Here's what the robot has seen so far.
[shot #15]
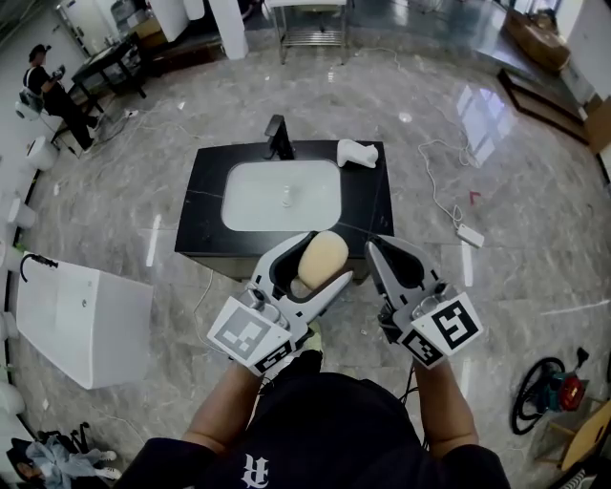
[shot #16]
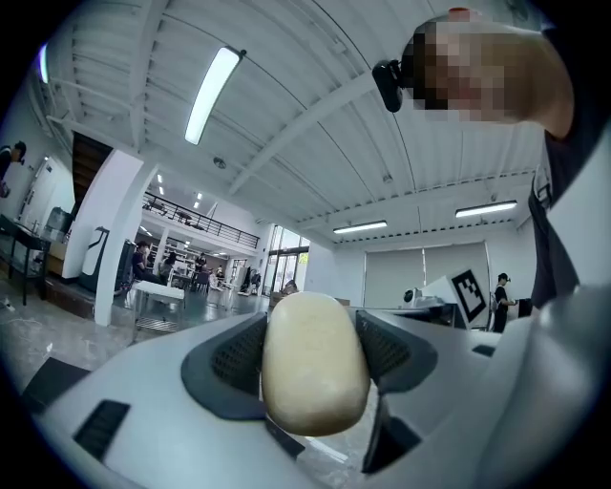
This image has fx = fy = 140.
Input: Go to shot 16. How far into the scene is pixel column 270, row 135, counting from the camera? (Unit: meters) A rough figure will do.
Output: 1.5 metres.
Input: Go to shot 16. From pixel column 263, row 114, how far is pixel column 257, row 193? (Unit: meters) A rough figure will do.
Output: 1.7 metres.
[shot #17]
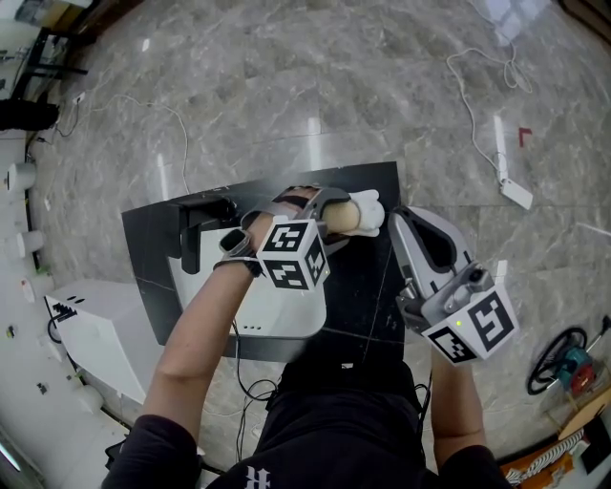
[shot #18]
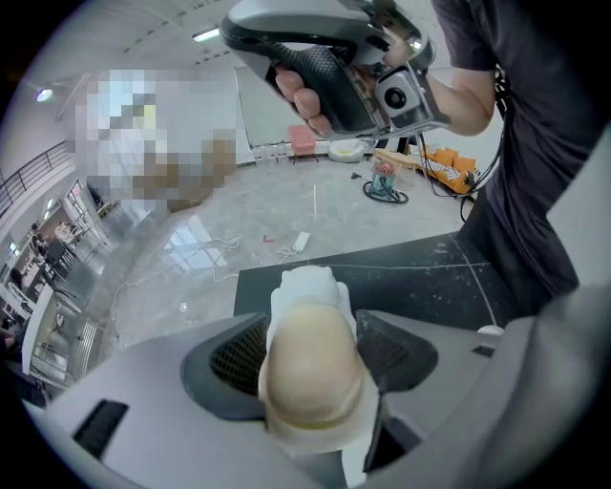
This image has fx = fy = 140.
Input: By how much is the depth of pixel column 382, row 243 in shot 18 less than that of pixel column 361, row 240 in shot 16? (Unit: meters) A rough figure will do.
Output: 3.2 metres.
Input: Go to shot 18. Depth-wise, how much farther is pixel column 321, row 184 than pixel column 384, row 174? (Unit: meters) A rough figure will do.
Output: 0.6 metres.
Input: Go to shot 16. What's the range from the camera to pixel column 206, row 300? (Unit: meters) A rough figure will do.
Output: 3.6 metres.
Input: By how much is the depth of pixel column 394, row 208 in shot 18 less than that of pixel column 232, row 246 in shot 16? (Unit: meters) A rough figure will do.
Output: 5.3 metres.
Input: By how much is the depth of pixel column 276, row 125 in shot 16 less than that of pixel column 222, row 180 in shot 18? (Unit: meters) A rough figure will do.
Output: 1.6 metres.
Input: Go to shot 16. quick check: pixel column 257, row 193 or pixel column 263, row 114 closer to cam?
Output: Pixel column 263, row 114.
